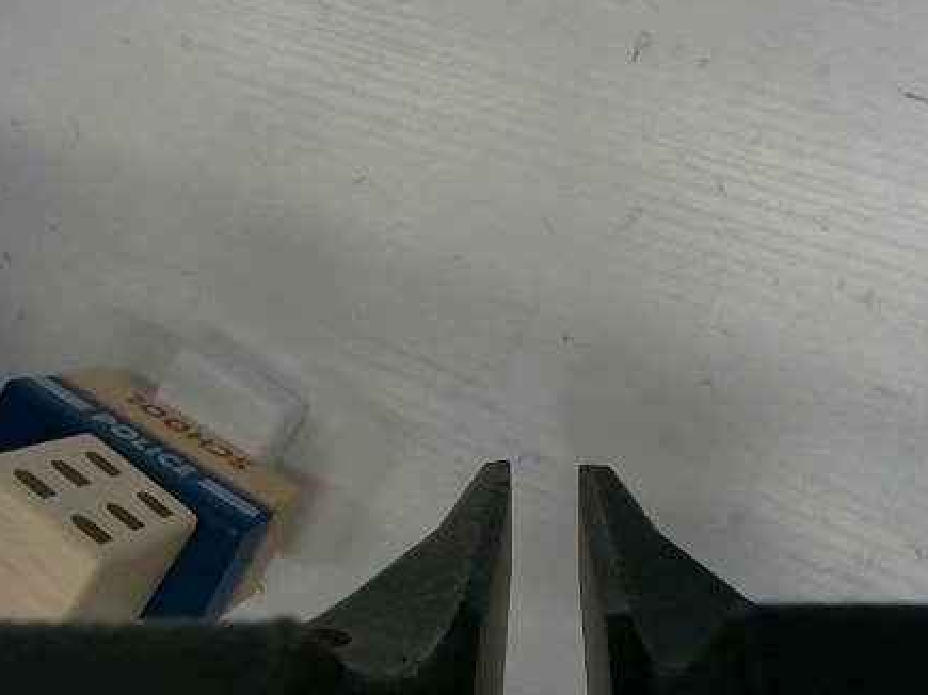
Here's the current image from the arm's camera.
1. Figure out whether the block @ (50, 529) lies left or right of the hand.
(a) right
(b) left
b
